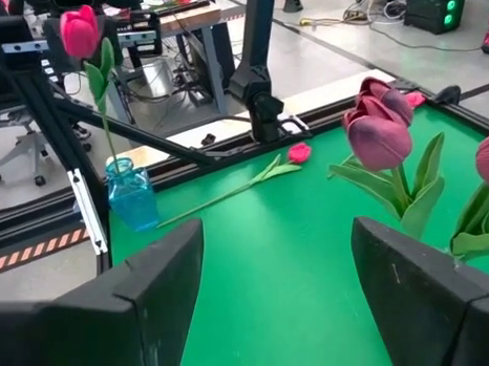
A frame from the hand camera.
Operator: Guess the length of the small blue vase. A rough figure will do.
Robot: 133 mm, roughly.
Operator: How far back from the lens is the small blue vase? A rough figure will do.
Robot: Estimated at 560 mm.
Operator: Edge to edge, how wide is the small blue vase? A rough figure will do.
Robot: My estimate is 70 mm.
